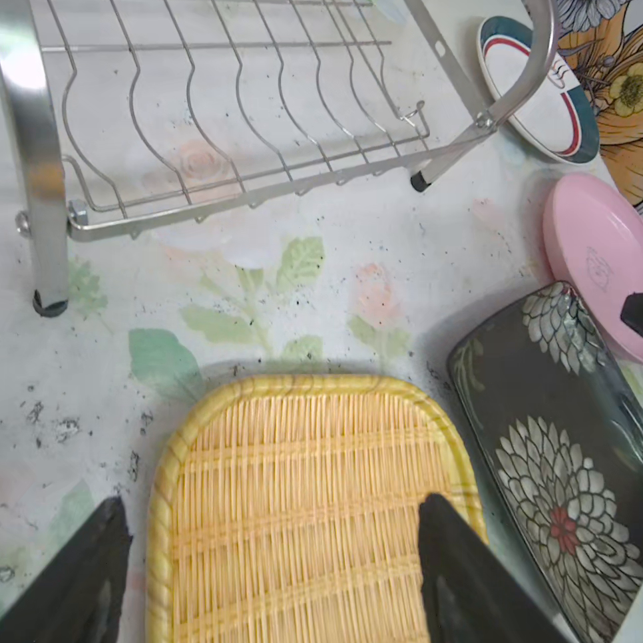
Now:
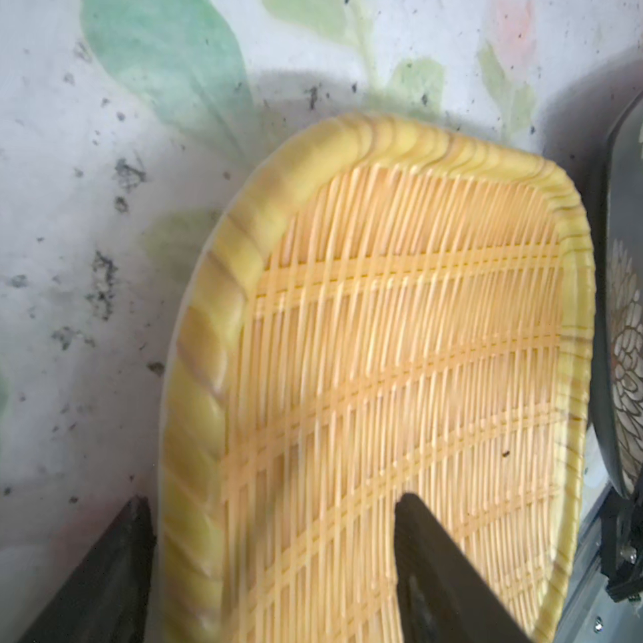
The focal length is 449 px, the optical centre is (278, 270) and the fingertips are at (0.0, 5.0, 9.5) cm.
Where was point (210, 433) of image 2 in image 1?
[165, 517]
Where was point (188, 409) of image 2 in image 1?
[157, 506]
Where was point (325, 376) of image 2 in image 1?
[241, 509]
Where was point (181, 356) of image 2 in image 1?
[155, 488]
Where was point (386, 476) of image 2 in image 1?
[304, 587]
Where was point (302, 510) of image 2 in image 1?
[232, 587]
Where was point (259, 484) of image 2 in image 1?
[198, 559]
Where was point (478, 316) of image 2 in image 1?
[368, 479]
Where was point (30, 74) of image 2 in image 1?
[111, 387]
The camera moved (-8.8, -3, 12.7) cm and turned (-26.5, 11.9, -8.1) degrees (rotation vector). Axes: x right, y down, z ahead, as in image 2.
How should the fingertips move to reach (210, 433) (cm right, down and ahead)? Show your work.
In image 1: (165, 517)
Lens distortion: small, but non-square pixels can throw off triangulation
Depth: about 7.7 cm
Right of the camera: about -1.2 cm
Down from the camera: about 2.6 cm
From the fingertips = (right, down, depth) - fingertips = (-1.2, 2.6, 7.7) - (0.0, 5.0, 9.5) = (-1.2, -2.4, -1.8) cm
Is that point where the fingertips would close? no
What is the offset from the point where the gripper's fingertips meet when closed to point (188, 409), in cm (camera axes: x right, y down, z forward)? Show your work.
In image 1: (157, 506)
Lens distortion: small, but non-square pixels can throw off triangulation
Depth: about 7.6 cm
Right of the camera: about -1.5 cm
Down from the camera: about 2.2 cm
From the fingertips = (right, down, depth) - fingertips = (-1.5, 2.2, 7.6) - (0.0, 5.0, 9.5) = (-1.5, -2.8, -1.9) cm
Is that point where the fingertips would close? no
